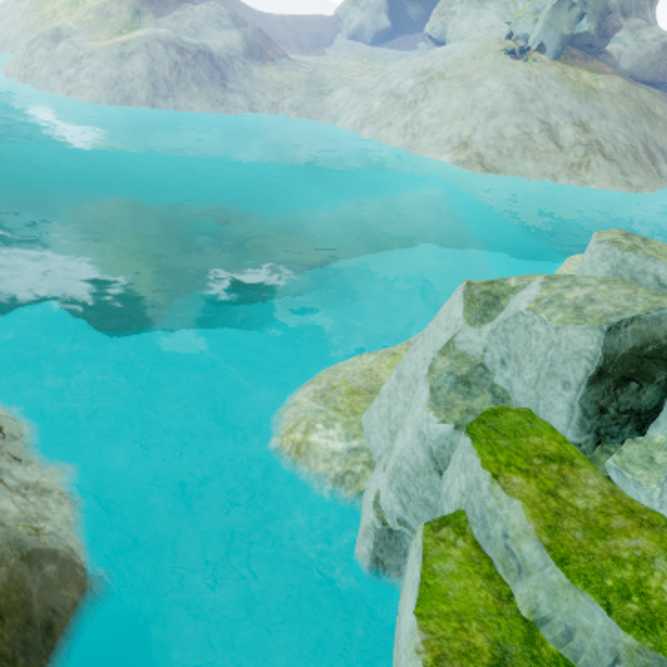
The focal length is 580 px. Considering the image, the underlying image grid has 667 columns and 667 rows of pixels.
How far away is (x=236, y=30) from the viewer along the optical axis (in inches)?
1833

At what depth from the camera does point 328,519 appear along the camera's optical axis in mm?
11112

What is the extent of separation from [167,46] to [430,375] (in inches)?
1565

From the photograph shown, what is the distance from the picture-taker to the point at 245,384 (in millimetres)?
13930

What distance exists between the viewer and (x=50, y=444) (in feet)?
35.5

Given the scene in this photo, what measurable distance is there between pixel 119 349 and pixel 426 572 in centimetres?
955

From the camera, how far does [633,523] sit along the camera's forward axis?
7.13 meters

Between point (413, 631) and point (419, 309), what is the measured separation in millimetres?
14301

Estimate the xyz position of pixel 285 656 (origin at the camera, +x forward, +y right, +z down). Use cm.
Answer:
(910, -78, 461)

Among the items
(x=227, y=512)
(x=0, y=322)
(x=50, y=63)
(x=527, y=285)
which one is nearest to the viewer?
(x=527, y=285)

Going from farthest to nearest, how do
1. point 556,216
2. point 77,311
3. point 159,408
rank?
point 556,216
point 77,311
point 159,408

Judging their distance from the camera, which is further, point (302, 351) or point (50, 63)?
point (50, 63)

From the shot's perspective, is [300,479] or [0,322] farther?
[0,322]

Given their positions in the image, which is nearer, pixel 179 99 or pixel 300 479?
pixel 300 479

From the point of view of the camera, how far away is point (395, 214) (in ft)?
114

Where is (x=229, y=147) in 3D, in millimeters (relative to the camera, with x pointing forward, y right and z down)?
(37105, -6950, -12421)

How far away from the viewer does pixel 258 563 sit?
10.3 meters

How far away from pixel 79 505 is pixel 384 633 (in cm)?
523

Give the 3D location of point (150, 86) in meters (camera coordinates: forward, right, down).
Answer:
(38.51, -13.01, -17.63)

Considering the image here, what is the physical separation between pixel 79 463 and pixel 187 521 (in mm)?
2242

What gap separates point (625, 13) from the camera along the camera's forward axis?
1818 inches

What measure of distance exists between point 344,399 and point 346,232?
69.8ft

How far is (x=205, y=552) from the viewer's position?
10176 mm
